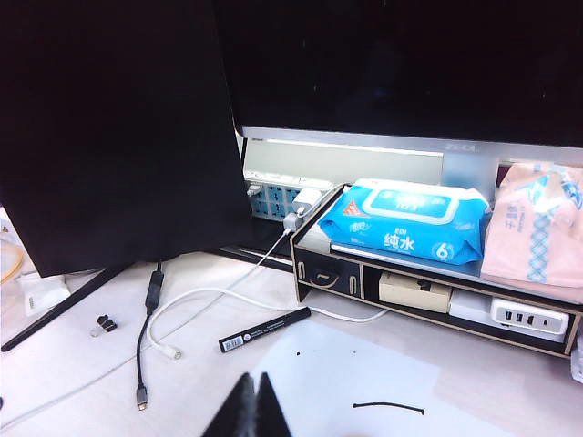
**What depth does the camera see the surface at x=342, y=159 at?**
0.754 metres.

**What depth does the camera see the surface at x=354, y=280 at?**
0.567 metres.

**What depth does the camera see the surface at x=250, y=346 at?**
0.580 metres.

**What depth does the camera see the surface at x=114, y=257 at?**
0.696 metres.

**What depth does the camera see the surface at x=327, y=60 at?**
0.504 metres.

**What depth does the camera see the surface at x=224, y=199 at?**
0.670 metres.

